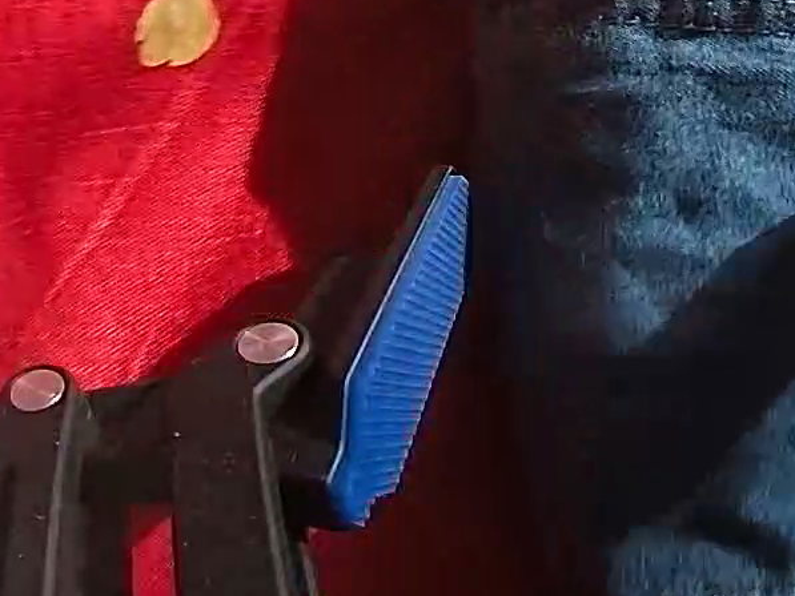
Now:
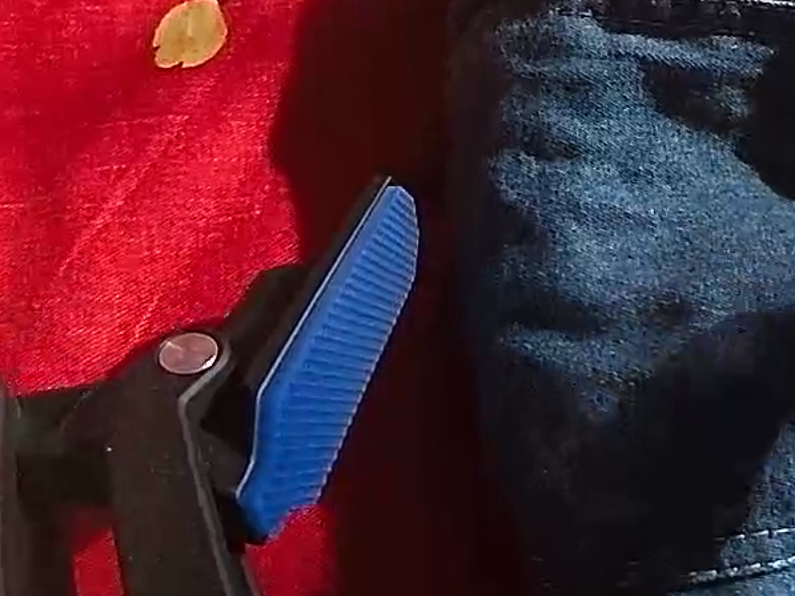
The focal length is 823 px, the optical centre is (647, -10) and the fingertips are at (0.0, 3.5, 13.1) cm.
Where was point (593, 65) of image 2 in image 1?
[643, 82]
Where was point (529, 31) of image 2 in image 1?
[571, 35]
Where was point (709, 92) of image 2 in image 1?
[772, 100]
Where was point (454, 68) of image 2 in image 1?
[481, 70]
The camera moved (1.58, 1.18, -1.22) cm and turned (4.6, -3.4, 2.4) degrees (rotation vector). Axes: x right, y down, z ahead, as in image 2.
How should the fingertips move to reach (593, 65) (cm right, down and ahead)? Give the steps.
Same point in image 1: (643, 82)
Lens distortion: small
Without the rotation = (643, 82) rotated by (-4.6, 3.4, -2.4) degrees = (697, 149)
Parallax in x = 697 - 593 = 104 px
Pixels from centre = 697 - 647 = 50 px
Depth = (focal length * move right - pixels from centre * move ahead) / parallax = (823 * 1.58 - 50 * (-1.22)) / 104 = (1300.34 - (-61)) / 104 = 1361.34 / 104 = 13.1 cm
Right of the camera = (x - centre x) * depth / focal length = (593 - 647) * 13.1 / 823 = -0.9 cm
Down from the camera = (y - centre y) * depth / focal length = (65 - (-10)) * 13.1 / 823 = 1.2 cm
Offset = (right, down, depth) - fingertips = (-0.9, 1.2, 13.1) - (0.0, 3.5, 13.1) = (-0.9, -2.3, 0.0) cm
Would the fingertips close on that exact spot? no
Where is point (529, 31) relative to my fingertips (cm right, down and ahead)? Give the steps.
Same point in image 1: (571, 35)
Lens distortion: small
Without the rotation = (571, 35) rotated by (-4.6, 3.4, -2.4) degrees = (623, 104)
Parallax in x = 623 - 529 = 94 px
Pixels from centre = 623 - 647 = -24 px
Depth = (focal length * move right - pixels from centre * move ahead) / parallax = (823 * 1.58 - (-24) * (-1.22)) / 94 = (1300.34 - 29.28) / 94 = 1271.06 / 94 = 13.5 cm
Right of the camera = (x - centre x) * depth / focal length = (529 - 647) * 13.5 / 823 = -1.9 cm
Down from the camera = (y - centre y) * depth / focal length = (31 - (-10)) * 13.5 / 823 = 0.7 cm
Offset = (right, down, depth) - fingertips = (-1.9, 0.7, 13.5) - (0.0, 3.5, 13.1) = (-1.9, -2.8, 0.4) cm
Would the fingertips close on that exact spot? no
